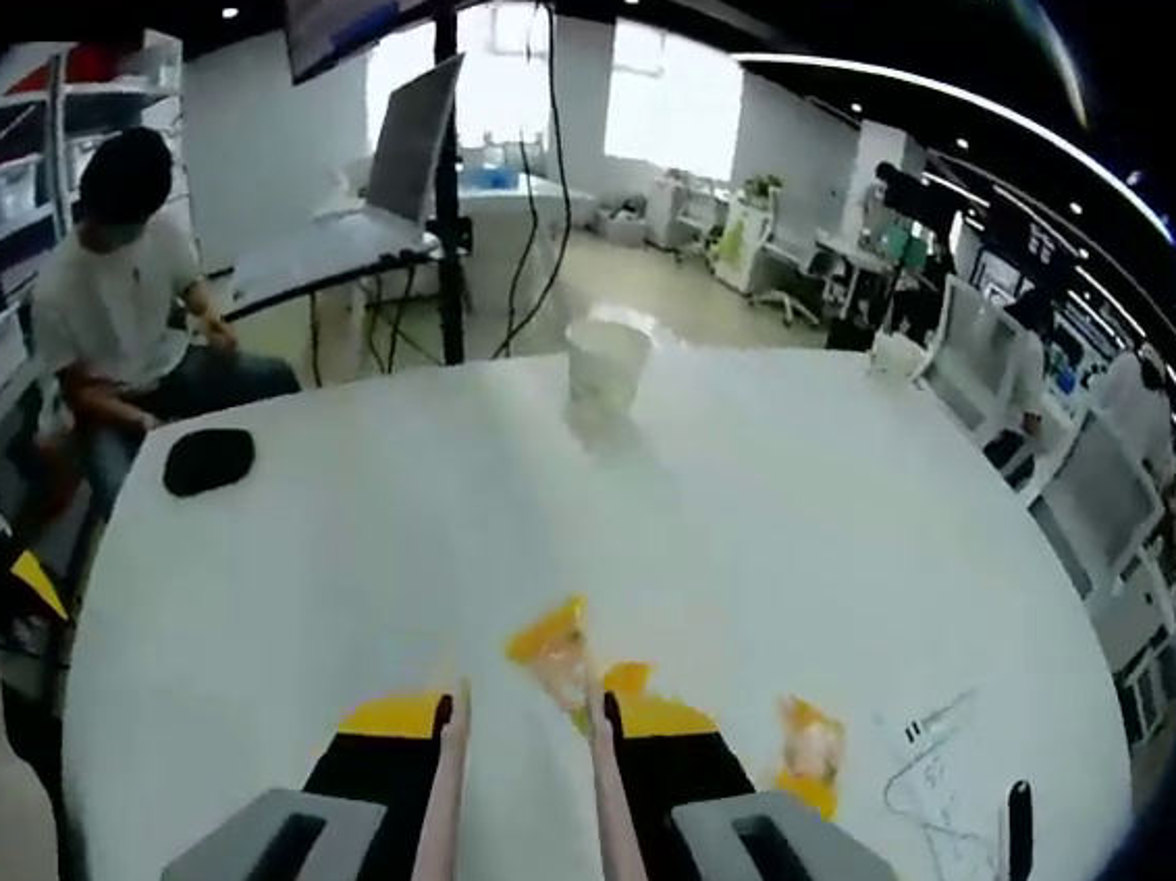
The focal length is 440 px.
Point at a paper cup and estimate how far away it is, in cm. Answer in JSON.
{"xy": [607, 350], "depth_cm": 33.7}
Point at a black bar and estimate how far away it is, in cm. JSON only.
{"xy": [453, 285], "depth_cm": 65.1}
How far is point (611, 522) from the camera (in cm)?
31.7
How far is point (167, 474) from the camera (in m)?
0.300
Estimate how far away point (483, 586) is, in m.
0.274
